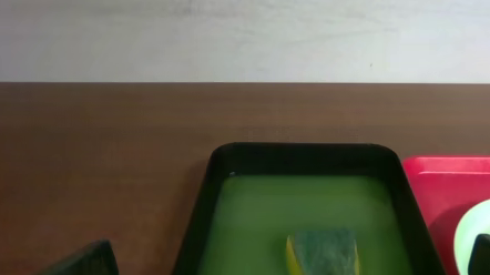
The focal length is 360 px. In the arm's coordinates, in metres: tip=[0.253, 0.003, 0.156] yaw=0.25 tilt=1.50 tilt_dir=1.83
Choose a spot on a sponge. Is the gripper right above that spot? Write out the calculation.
Sponge: at (323, 257)
Where the gripper would land: below the image
Gap right in the image ≈ 0.022 m
Gap up in the image ≈ 0.117 m
Image right, in the arm's axes = (cos(yaw), sin(yaw)) = (cos(0.25), sin(0.25)) = (0.969, 0.247)
Image up, in the arm's axes = (-sin(yaw), cos(yaw)) = (-0.247, 0.969)
Move = gap right · image right + gap up · image up = 0.022 · (0.969, 0.247) + 0.117 · (-0.247, 0.969) = (-0.008, 0.119) m
Goal = tip + move = (0.253, 0.003) + (-0.008, 0.119) = (0.245, 0.122) m
Length of the move = √((-0.008)² + 0.119²) = 0.119 m
Lined up (within 0.02 m)? 0.119 ≥ 0.02, so no
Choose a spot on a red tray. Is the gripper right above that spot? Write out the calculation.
Red tray: at (456, 182)
Where the gripper would land: below the image
Gap right in the image ≈ 0.172 m
Gap up in the image ≈ 0.242 m
Image right, in the arm's axes = (cos(yaw), sin(yaw)) = (cos(0.25), sin(0.25)) = (0.969, 0.247)
Image up, in the arm's axes = (-sin(yaw), cos(yaw)) = (-0.247, 0.969)
Move = gap right · image right + gap up · image up = 0.172 · (0.969, 0.247) + 0.242 · (-0.247, 0.969) = (0.107, 0.277) m
Goal = tip + move = (0.253, 0.003) + (0.107, 0.277) = (0.360, 0.280) m
Length of the move = √(0.107² + 0.277²) = 0.297 m
Lined up (within 0.02 m)? 0.297 ≥ 0.02, so no
